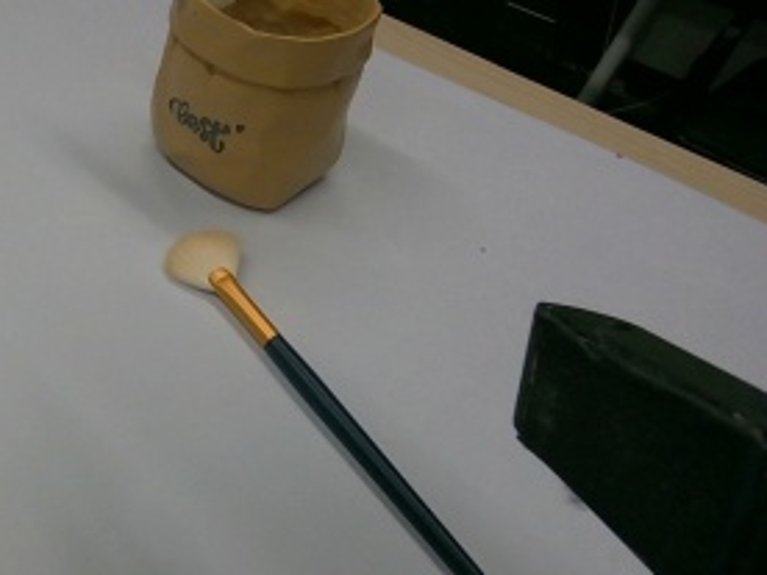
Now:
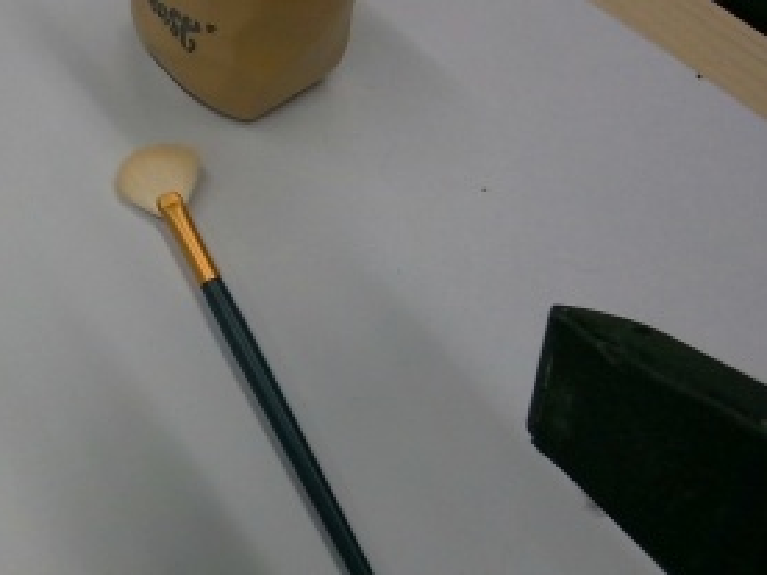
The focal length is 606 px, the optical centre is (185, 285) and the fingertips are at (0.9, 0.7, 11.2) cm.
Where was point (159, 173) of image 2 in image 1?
[207, 253]
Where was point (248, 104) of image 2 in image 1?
[272, 193]
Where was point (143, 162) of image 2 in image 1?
[190, 245]
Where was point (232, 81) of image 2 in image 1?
[257, 175]
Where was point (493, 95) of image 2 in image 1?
[466, 179]
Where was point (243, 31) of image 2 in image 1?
[269, 128]
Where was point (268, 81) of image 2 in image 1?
[289, 173]
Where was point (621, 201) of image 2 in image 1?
[596, 250]
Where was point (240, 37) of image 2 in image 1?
[266, 134]
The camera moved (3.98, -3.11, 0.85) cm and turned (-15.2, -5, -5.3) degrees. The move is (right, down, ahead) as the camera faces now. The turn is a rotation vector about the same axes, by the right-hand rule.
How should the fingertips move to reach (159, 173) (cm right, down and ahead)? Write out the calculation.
Same point in image 1: (207, 253)
Lens distortion: small
Without the rotation = (207, 253) rotated by (15.2, 5, 5.3) degrees = (274, 90)
Shift in x = 274 - 159 = 115 px
Pixels from centre = 274 - 185 = 89 px
Depth = (focal length * move right - pixels from centre * move ahead) / shift = (606 * 3.98 - 89 * 0.85) / 115 = (2411.88 - 75.65) / 115 = 2336.23 / 115 = 20.3 cm
Right of the camera = (x - centre x) * depth / focal length = (159 - 185) * 20.3 / 606 = -0.9 cm
Down from the camera = (y - centre y) * depth / focal length = (173 - 285) * 20.3 / 606 = -3.8 cm
From the fingertips = (right, down, depth) - fingertips = (-0.9, -3.8, 20.3) - (0.9, 0.7, 11.2) = (-1.8, -4.5, 9.1) cm
Between the fingers? no
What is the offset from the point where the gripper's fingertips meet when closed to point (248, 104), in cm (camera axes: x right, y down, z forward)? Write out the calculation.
Same point in image 1: (272, 193)
Lens distortion: small
Without the rotation = (272, 193) rotated by (15.2, 5, 5.3) degrees = (353, 26)
Shift in x = 353 - 248 = 105 px
Pixels from centre = 353 - 185 = 168 px
Depth = (focal length * move right - pixels from centre * move ahead) / shift = (606 * 3.98 - 168 * 0.85) / 105 = (2411.88 - 142.8) / 105 = 2269.08 / 105 = 21.6 cm
Right of the camera = (x - centre x) * depth / focal length = (248 - 185) * 21.6 / 606 = 2.2 cm
Down from the camera = (y - centre y) * depth / focal length = (104 - 285) * 21.6 / 606 = -6.5 cm
From the fingertips = (right, down, depth) - fingertips = (2.2, -6.5, 21.6) - (0.9, 0.7, 11.2) = (1.3, -7.2, 10.4) cm
Between the fingers? no
